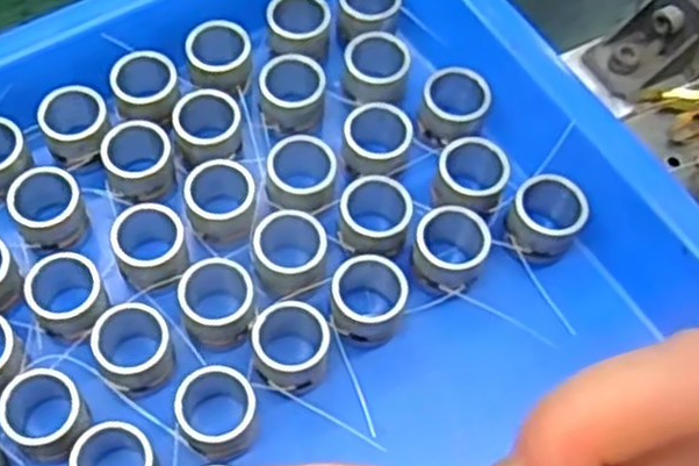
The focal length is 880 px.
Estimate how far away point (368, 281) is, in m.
0.289
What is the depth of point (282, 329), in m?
0.279
